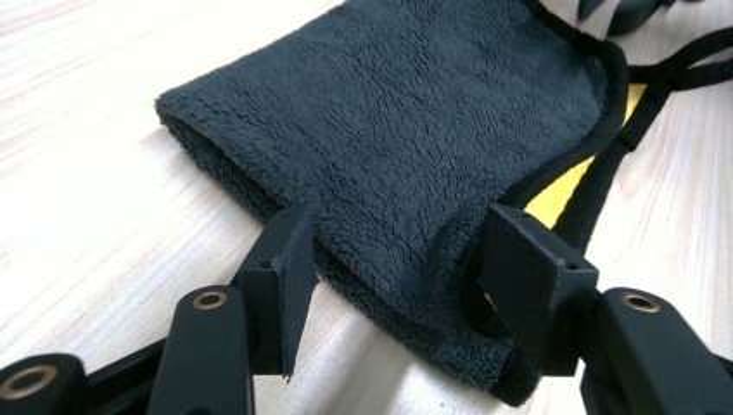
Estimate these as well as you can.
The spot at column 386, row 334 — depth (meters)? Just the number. 0.113
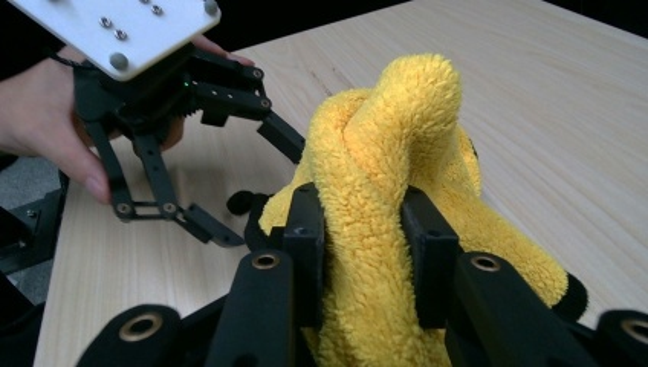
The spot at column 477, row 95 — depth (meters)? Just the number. 0.319
